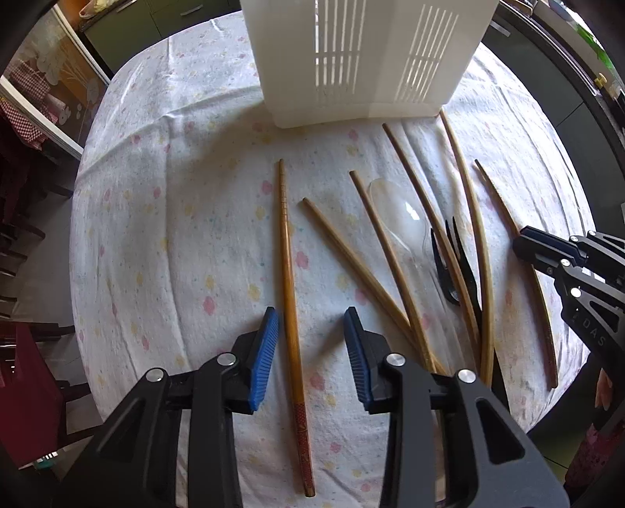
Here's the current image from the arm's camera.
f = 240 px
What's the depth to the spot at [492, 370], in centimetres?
11.5 cm.

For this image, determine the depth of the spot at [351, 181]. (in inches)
5.6 in.

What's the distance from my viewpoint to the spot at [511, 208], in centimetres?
14.0 cm.

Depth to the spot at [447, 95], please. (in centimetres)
12.4 cm.

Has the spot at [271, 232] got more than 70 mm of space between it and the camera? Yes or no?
Yes.

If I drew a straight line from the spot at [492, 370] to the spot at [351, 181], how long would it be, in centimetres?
16.1 cm.

